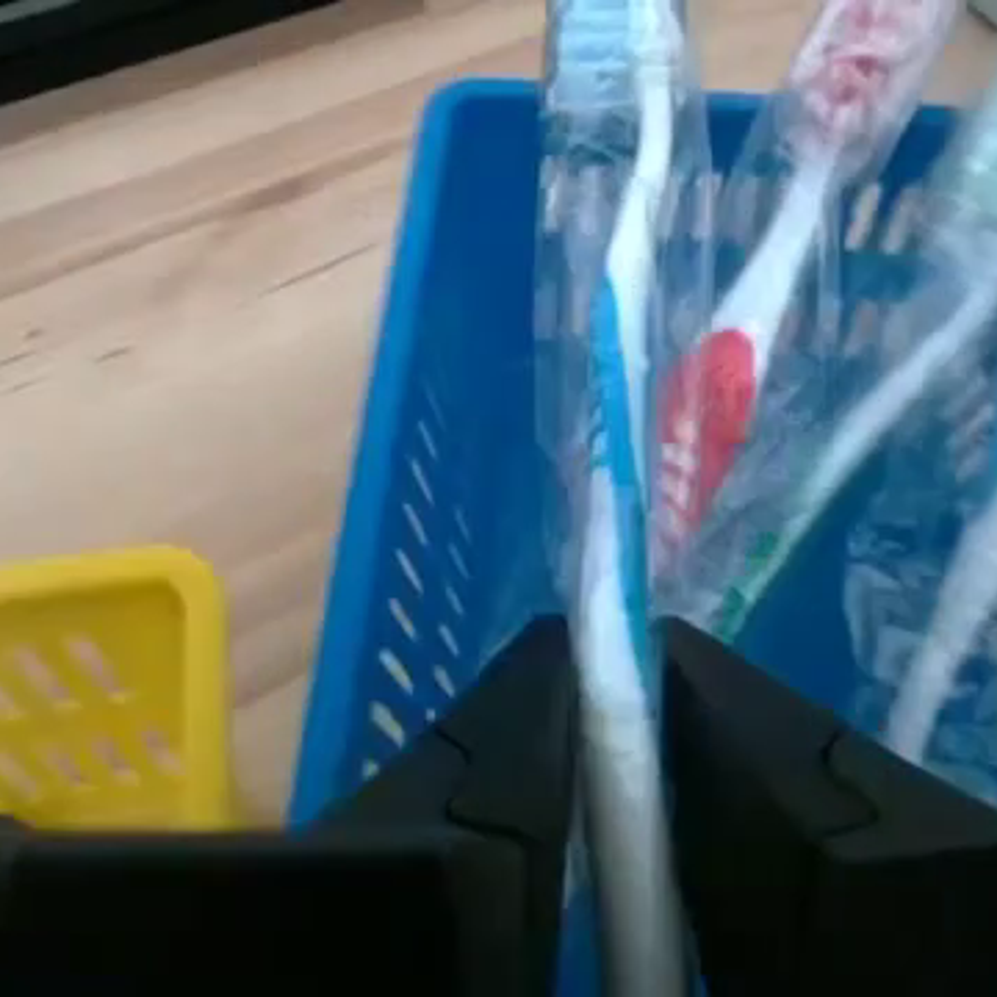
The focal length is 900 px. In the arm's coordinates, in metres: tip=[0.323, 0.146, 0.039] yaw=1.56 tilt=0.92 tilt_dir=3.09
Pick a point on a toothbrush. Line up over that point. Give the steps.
Toothbrush: at (613, 599)
Spot straight below the gripper: (613, 663)
Error right in the picture ~ -0.003 m
Error up in the picture ~ -0.002 m
Picture right, in the arm's axes = (cos(yaw), sin(yaw)) = (cos(1.56), sin(1.56)) = (0.011, 1.000)
Picture up, in the arm's axes = (-sin(yaw), cos(yaw)) = (-1.000, 0.011)
Move = error right * picture right + error up * picture up = -0.003 * (0.011, 1.000) + (-0.002) * (-1.000, 0.011) = (0.002, -0.003) m
Target = tip + move = (0.323, 0.146) + (0.002, -0.003) = (0.325, 0.143) m
Distance to move = sqrt(0.002**2 + (-0.003)**2) = 0.004 m
Lined up to begin with (within 0.02 m)? 0.004 < 0.02, so yes
